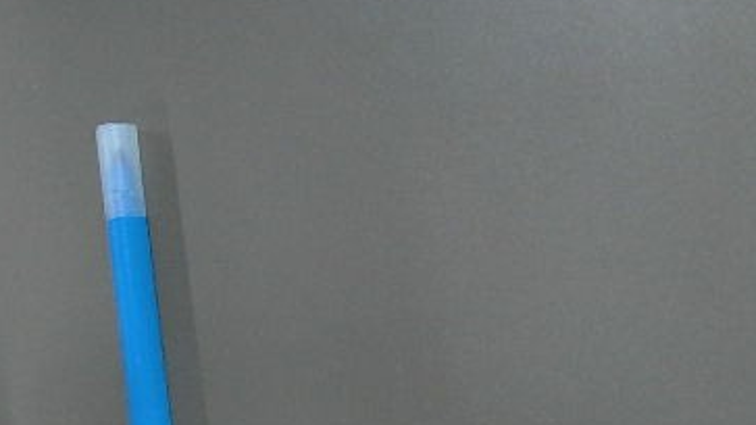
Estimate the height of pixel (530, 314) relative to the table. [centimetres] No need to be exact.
0 centimeters
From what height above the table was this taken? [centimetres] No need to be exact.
35 centimeters
